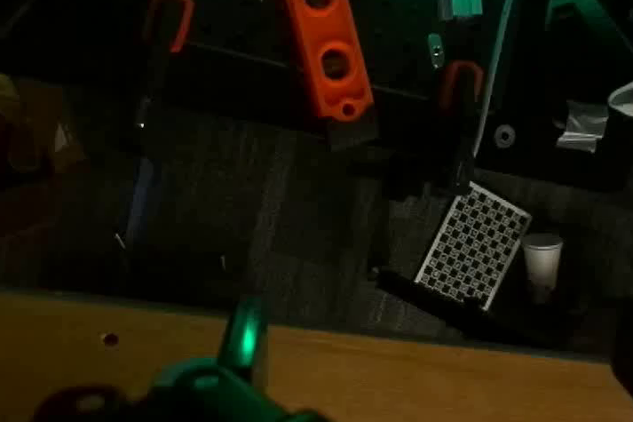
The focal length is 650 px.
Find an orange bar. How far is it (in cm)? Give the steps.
Pixel: (332, 24)
Edges: (289, 17), (349, 2)
Size in pixels = √((349 − 289)² + (17 − 2)²) = 62 px
Real size ≈ 4.4 cm
Distance = focal length × real size ÷ size in pixels = 650 × 4.4 ÷ 62 = 46.1 cm
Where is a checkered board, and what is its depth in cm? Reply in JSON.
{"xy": [477, 247], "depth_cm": 155.3}
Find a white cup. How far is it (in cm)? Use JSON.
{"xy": [542, 258], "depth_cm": 154.4}
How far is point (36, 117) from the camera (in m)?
1.083
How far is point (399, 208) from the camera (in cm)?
150.0
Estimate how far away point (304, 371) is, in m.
0.466
